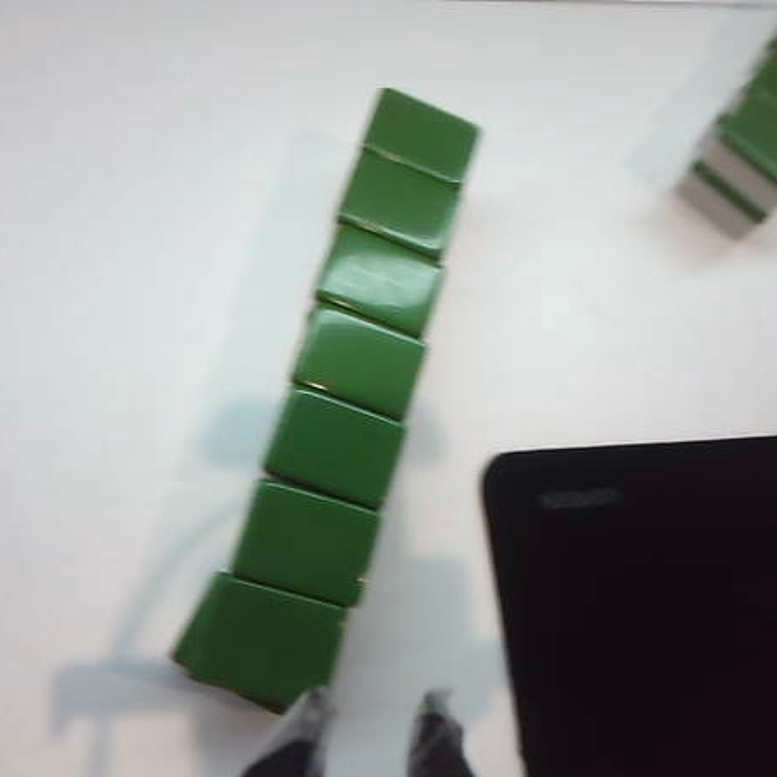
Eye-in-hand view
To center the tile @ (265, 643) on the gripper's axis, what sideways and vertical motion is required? 4.9 cm left, 10.3 cm down
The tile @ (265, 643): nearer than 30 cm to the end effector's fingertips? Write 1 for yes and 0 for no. 1
